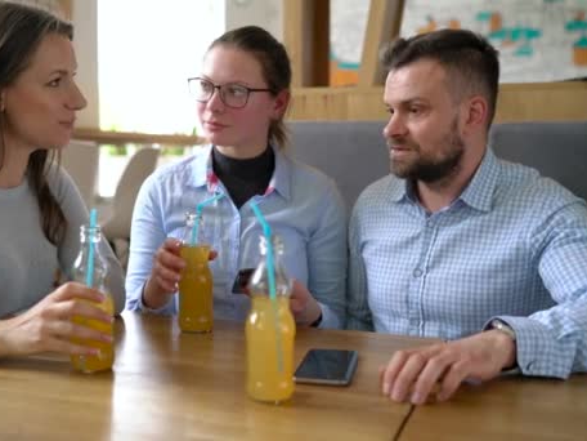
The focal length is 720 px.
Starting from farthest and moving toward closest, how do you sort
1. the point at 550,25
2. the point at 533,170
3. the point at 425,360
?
1. the point at 550,25
2. the point at 533,170
3. the point at 425,360

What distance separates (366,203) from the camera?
1921mm

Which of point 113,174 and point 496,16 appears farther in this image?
point 113,174

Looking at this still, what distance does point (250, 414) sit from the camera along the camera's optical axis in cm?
96

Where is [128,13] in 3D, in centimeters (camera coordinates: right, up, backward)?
(-138, 172, -593)

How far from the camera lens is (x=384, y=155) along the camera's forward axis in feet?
7.48

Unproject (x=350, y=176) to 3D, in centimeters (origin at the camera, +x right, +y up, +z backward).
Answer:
(18, 14, -233)

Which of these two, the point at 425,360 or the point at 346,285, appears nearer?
the point at 425,360

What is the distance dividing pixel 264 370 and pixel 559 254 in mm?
793

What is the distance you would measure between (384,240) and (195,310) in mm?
593

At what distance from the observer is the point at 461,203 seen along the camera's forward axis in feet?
5.70

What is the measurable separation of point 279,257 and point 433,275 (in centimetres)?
80

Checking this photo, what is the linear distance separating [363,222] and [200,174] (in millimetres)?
447

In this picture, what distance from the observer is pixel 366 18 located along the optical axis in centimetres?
266

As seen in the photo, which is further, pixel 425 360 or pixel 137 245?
pixel 137 245

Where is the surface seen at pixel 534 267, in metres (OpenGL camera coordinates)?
(0.54, -0.11, -1.66)

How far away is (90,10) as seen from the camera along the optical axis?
5.56 m

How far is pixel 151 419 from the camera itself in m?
0.93

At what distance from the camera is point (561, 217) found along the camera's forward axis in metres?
1.61

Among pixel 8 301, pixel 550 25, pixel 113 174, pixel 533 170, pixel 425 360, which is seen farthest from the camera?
pixel 113 174

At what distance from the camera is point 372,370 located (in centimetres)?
118

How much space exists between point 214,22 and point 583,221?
5340 mm

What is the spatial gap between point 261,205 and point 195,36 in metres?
4.82
